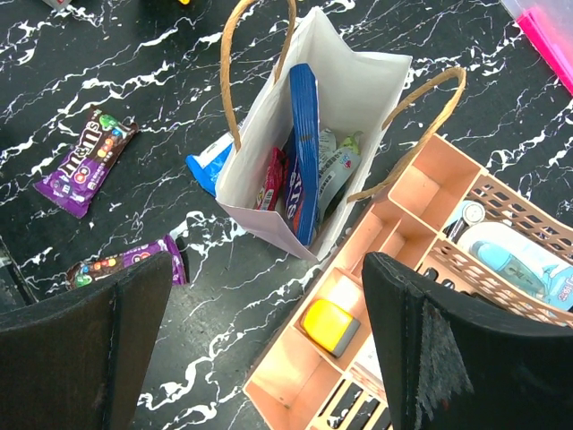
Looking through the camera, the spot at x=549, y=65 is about 461 millimetres away.
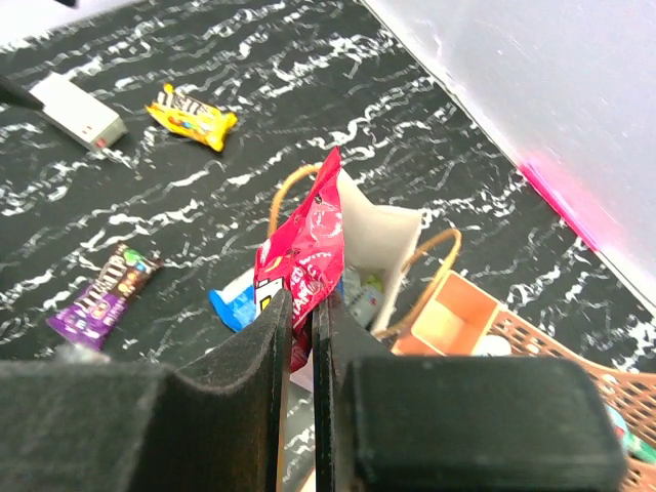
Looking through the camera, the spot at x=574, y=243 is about 556 millimetres away.
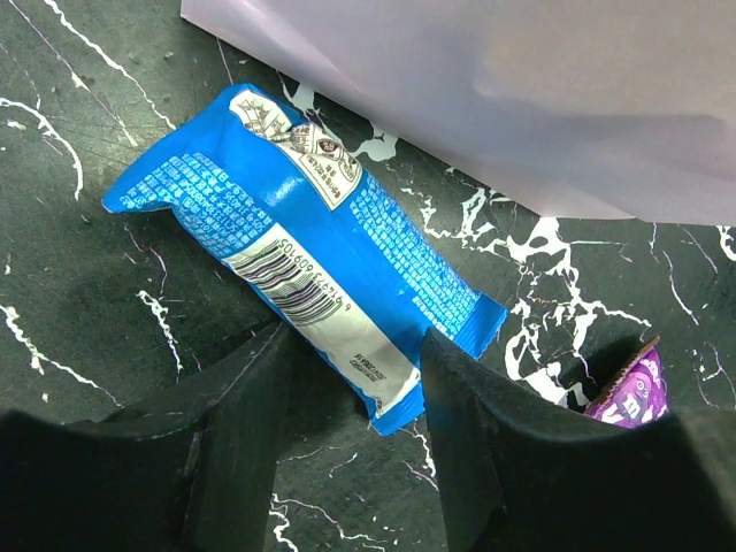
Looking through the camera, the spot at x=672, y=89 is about 63 millimetres away.
